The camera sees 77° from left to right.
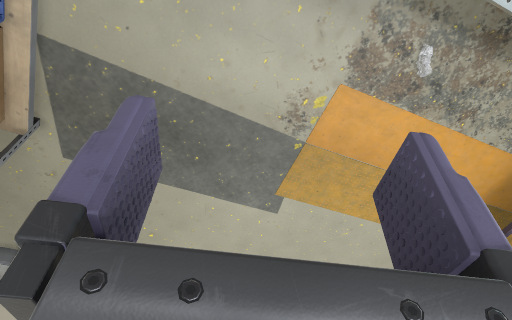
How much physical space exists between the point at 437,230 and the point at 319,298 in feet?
0.185

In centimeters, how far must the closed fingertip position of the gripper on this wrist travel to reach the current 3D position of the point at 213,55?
124.3

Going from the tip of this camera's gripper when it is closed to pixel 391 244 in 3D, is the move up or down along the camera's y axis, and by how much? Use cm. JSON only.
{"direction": "down", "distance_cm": 3.6}

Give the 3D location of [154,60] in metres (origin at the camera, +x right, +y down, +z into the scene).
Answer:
(-0.407, -0.399, 1.283)

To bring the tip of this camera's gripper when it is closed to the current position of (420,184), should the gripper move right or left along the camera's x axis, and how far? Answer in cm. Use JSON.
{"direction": "right", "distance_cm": 4.7}

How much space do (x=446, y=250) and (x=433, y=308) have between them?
36 millimetres

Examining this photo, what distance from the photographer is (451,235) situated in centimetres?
9.1

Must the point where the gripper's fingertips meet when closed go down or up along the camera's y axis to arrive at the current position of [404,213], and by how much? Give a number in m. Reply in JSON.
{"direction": "down", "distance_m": 0.023}

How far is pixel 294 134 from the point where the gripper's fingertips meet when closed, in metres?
1.420

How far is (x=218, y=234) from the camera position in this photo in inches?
75.20

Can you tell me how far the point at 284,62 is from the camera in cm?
132.5

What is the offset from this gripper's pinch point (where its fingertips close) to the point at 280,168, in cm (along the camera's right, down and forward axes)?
(11.8, 4.7, 151.9)

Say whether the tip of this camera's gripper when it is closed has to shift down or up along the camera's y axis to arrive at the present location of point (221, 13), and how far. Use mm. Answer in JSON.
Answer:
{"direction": "up", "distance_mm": 546}

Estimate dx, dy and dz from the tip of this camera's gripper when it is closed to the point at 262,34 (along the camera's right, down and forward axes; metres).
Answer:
(0.017, -0.489, 1.123)

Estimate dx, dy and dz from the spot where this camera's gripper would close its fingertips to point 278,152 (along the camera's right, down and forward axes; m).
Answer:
(0.103, -0.034, 1.459)

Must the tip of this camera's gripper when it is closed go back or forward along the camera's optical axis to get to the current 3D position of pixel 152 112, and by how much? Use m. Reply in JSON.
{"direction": "back", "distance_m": 0.019}

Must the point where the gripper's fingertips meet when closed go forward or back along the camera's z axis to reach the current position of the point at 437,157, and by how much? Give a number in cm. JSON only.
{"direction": "back", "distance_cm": 2.1}

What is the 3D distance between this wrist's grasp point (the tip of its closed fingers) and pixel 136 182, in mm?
56

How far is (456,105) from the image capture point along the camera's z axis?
1505 mm

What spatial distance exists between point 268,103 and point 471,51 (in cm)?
88.5
